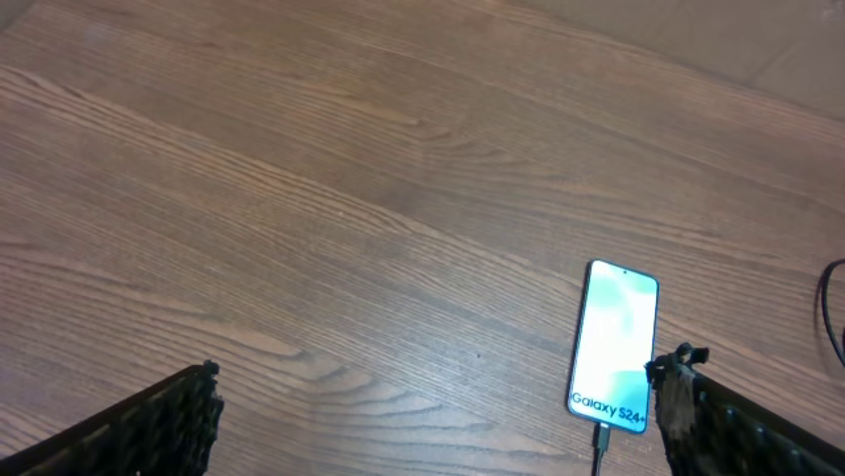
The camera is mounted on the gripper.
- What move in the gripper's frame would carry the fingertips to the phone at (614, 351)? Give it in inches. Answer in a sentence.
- You'd move 7.3 inches right, 8.2 inches down and 10.1 inches forward.
